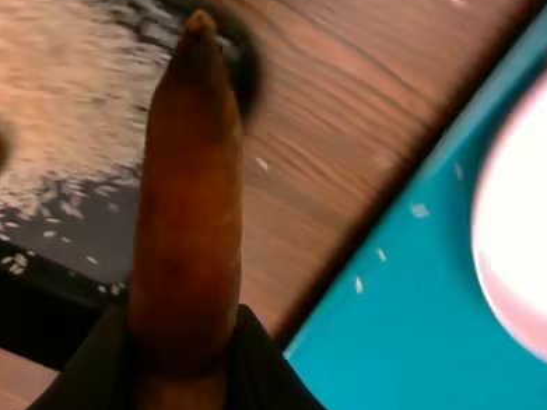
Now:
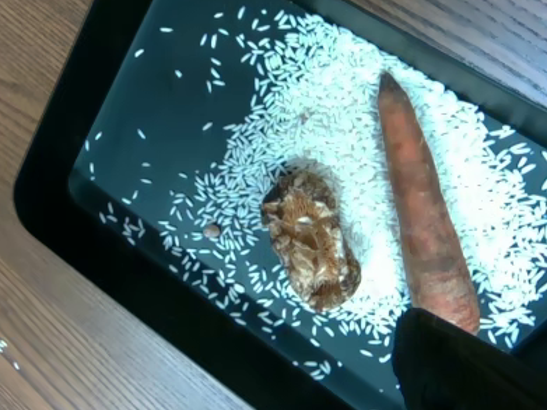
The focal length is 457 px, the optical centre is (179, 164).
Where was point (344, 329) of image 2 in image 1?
[24, 217]
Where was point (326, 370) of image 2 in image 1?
[22, 262]
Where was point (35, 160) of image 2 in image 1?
out of view
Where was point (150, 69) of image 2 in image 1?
out of view
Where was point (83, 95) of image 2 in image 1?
out of view
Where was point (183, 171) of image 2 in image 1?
out of view
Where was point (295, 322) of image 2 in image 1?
out of view
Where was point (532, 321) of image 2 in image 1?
hidden
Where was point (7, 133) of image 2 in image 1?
out of view
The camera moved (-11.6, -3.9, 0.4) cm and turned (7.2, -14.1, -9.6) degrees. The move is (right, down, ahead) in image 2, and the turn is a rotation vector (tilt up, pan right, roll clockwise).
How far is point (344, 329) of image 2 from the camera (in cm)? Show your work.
In image 1: (24, 217)
Lens distortion: small
Corrected for the turn = (24, 217) rotated by (-7.2, 14.1, 9.6) degrees = (129, 255)
Shift in x = 129 − 344 = -215 px
Pixels from centre = 129 − 179 = -50 px
Depth = (focal length × move right − pixels from centre × move ahead) ÷ shift = (457 × (-11.6) − (-50) × 0.4) ÷ (-215) = (-5301.2 − (-20)) ÷ (-215) = -5281.2 ÷ (-215) = 24.6 cm
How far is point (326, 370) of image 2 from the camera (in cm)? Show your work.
In image 1: (22, 262)
Lens distortion: small
Corrected for the turn = (22, 262) rotated by (-7.2, 14.1, 9.6) degrees = (119, 299)
Shift in x = 119 − 326 = -207 px
Pixels from centre = 119 − 179 = -60 px
Depth = (focal length × move right − pixels from centre × move ahead) ÷ shift = (457 × (-11.6) − (-60) × 0.4) ÷ (-207) = (-5301.2 − (-24)) ÷ (-207) = -5277.2 ÷ (-207) = 25.5 cm
